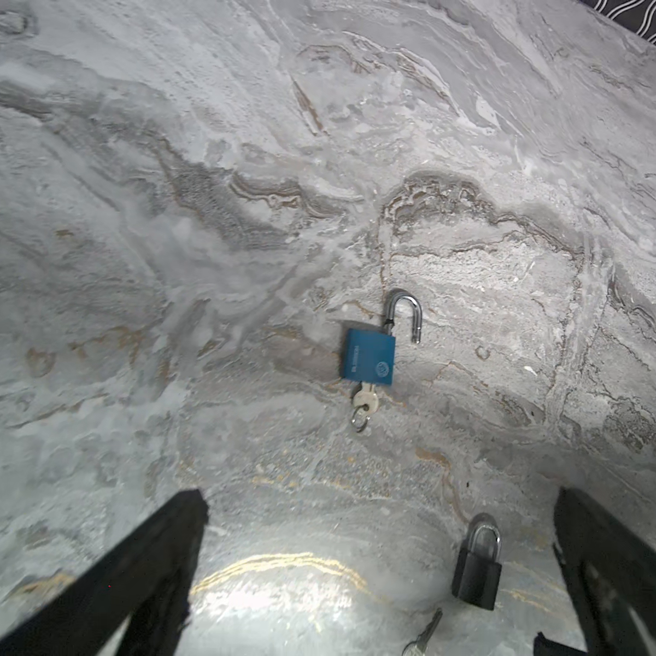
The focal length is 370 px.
In terms of the image's left and right, which way does the black padlock near [476, 577] go to reach the blue square-bodied padlock near [370, 347]?
=> Left
As the frame is displayed, does the blue square-bodied padlock near [370, 347] sit down or up from the black padlock near [476, 577]?
=> Up
The gripper's maximum opening is 2 centimeters. Is the blue square-bodied padlock near [370, 347] narrow enough to go between the fingers?
=> No
Is the width of the black padlock near [476, 577] greater than 7 centimeters?
=> No
